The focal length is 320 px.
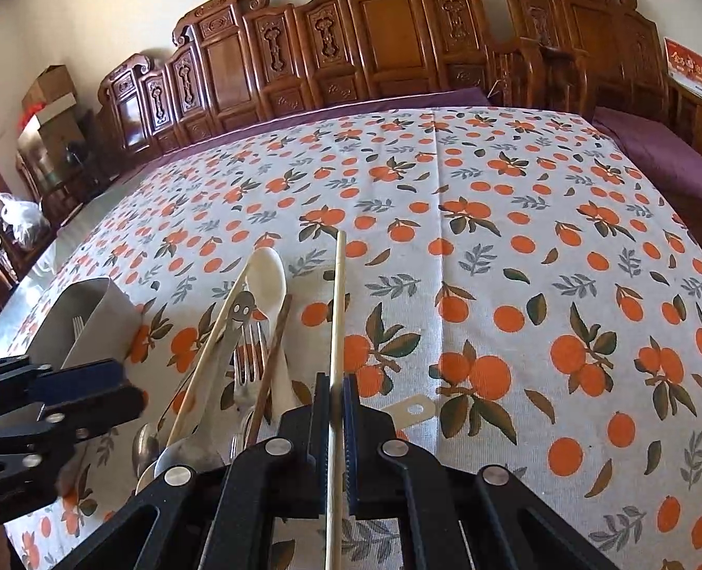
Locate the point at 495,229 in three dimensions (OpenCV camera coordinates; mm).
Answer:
(122, -48, 249)

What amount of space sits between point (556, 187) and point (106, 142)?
223.1 cm

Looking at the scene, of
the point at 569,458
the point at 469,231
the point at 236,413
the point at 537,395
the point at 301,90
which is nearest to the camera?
the point at 569,458

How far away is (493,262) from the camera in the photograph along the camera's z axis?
0.22m

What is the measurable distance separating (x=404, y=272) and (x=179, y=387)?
0.19m

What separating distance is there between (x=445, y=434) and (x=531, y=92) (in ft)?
2.22

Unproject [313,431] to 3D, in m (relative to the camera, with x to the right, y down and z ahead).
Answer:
(-0.010, 0.042, 0.085)

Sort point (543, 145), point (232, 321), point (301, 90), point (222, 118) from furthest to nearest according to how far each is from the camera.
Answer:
point (222, 118), point (301, 90), point (543, 145), point (232, 321)

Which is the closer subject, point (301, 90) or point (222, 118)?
point (301, 90)

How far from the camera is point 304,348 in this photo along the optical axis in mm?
206

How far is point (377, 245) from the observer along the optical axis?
26.5 centimetres

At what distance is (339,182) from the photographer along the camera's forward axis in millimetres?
361

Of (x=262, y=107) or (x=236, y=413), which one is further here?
(x=262, y=107)

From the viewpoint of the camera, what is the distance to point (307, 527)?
0.410 feet

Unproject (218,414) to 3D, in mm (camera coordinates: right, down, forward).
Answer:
(-85, 83, 182)

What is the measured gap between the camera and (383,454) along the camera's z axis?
0.08 m

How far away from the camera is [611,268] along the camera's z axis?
0.19m

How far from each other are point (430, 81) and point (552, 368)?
115.4 centimetres

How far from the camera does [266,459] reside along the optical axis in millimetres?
70

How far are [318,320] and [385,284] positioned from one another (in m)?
0.06

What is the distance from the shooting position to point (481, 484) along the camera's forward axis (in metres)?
0.06

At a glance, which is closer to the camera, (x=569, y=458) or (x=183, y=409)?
(x=569, y=458)

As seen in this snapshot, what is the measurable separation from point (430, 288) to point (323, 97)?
1.17 m
